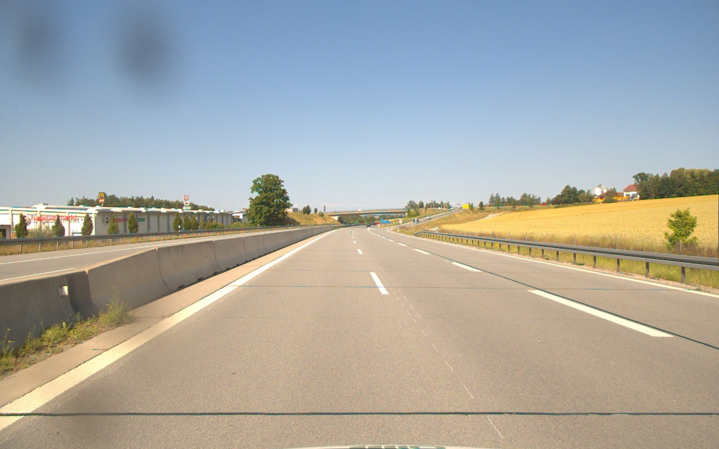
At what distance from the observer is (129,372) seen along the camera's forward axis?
6214 mm

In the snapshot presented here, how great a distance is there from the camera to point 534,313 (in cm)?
1060

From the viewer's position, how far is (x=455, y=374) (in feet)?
20.6

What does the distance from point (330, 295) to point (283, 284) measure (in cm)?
237

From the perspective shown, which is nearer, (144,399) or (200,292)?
(144,399)

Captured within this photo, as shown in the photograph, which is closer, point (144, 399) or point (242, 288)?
point (144, 399)

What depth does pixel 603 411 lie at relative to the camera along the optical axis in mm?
5022

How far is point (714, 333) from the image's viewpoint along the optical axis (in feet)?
28.9

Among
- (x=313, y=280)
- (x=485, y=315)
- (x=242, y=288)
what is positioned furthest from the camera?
(x=313, y=280)

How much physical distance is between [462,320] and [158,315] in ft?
16.4

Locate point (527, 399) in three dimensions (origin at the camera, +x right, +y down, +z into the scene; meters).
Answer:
(1.43, 1.50, 5.35)

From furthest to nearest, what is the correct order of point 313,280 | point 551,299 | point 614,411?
point 313,280 > point 551,299 > point 614,411

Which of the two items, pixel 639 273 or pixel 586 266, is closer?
pixel 639 273

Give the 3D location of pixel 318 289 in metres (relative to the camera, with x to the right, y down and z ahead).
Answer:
(-1.08, 1.52, 13.93)

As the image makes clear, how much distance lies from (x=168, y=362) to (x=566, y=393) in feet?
13.6

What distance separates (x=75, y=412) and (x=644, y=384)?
5179 millimetres

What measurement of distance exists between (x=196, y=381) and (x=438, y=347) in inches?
121

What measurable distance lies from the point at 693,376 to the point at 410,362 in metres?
2.92

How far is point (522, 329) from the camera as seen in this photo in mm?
8939

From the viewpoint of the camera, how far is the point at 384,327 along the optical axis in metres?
9.08

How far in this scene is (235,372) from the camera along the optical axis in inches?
245

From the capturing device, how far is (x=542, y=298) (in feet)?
42.5

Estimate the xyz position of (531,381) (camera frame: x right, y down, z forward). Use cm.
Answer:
(165, 152, 598)
